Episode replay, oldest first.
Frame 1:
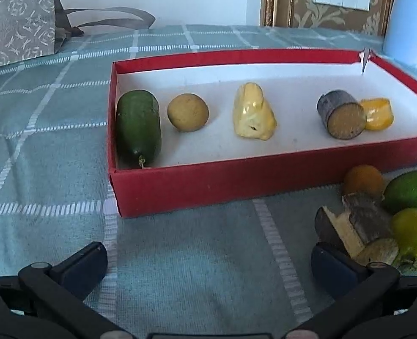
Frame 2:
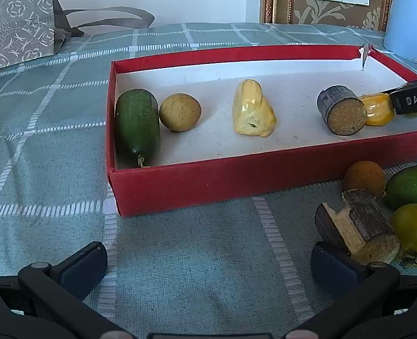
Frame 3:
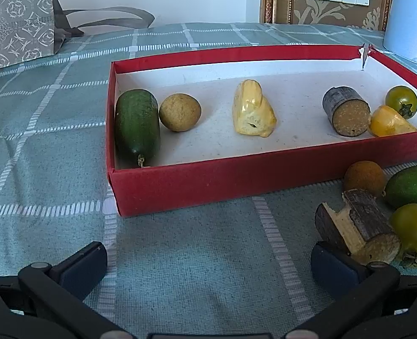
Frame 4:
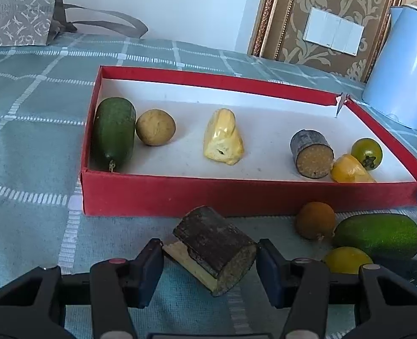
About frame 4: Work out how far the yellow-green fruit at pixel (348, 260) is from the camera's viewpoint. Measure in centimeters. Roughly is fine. The depth at the yellow-green fruit at pixel (348, 260) is 16 cm.
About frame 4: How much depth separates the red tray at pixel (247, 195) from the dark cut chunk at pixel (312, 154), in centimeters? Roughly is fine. Measured from the camera, the dark cut chunk at pixel (312, 154) sits behind the red tray at pixel (247, 195) by 6 cm.
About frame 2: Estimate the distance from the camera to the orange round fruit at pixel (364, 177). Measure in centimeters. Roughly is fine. The orange round fruit at pixel (364, 177) has a depth from the camera of 18 cm.
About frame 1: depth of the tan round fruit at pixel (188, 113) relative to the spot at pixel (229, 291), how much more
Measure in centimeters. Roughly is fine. The tan round fruit at pixel (188, 113) sits deeper in the scene than the spot at pixel (229, 291), by 9 cm.
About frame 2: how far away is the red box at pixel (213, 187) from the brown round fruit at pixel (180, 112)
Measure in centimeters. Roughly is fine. Straight-line distance, the brown round fruit at pixel (180, 112) to the red box at pixel (213, 187): 8 cm.
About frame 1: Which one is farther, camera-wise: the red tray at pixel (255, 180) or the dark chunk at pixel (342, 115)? Comparing the red tray at pixel (255, 180) with the dark chunk at pixel (342, 115), the object at greater depth is the dark chunk.
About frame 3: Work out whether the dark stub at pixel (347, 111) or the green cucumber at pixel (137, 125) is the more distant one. Of the pair the dark stub at pixel (347, 111) and the green cucumber at pixel (137, 125), the one farther out is the dark stub.
